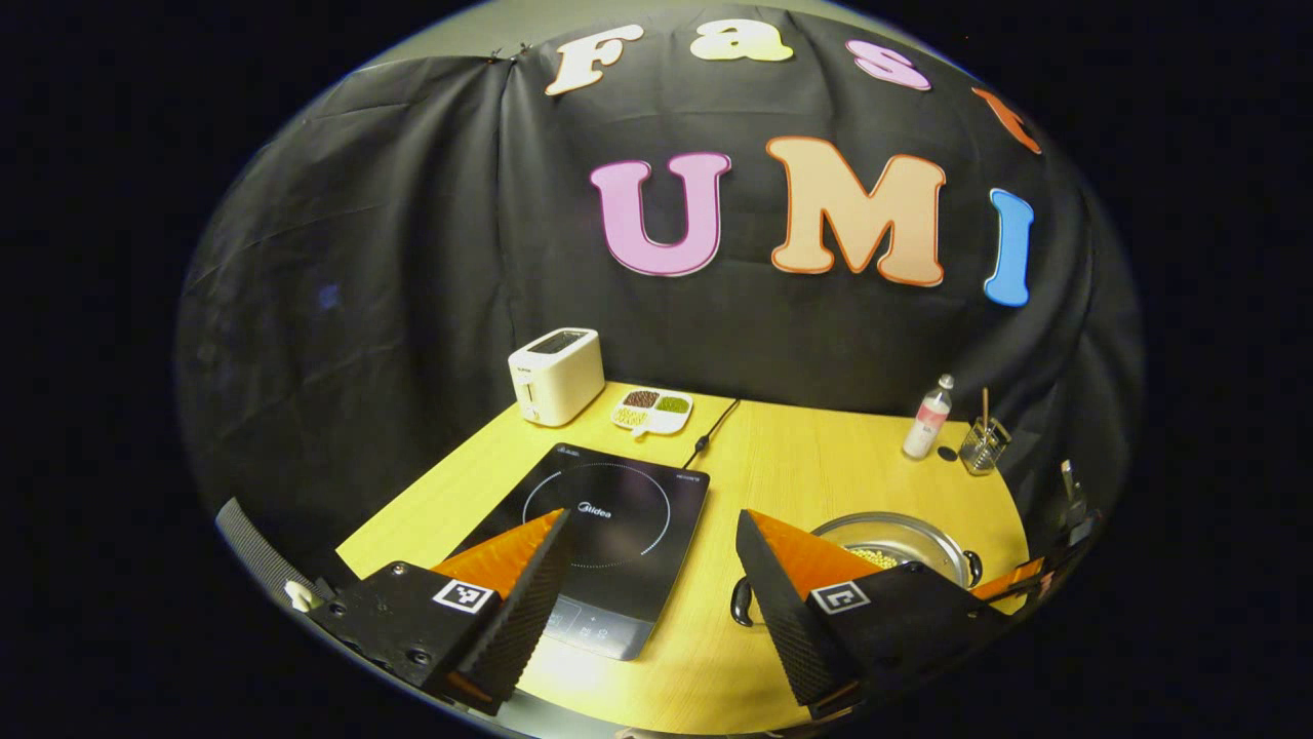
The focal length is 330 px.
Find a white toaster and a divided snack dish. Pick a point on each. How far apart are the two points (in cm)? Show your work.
White toaster: pixel (556, 375), depth ≈ 58.5 cm
Divided snack dish: pixel (652, 411), depth ≈ 66.0 cm
Offset across the image ≈ 19.5 cm
Depth offset = 66.0 - 58.5 = 7.5 cm
Distance = √(offset across the image² + depth offset²) = √(19.5² + 7.5²) = 20.9 cm
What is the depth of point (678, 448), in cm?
56.6
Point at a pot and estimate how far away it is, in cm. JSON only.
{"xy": [892, 534], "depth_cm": 26.5}
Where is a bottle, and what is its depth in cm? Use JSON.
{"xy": [928, 416], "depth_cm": 43.2}
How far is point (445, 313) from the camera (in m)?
0.649
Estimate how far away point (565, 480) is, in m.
0.421
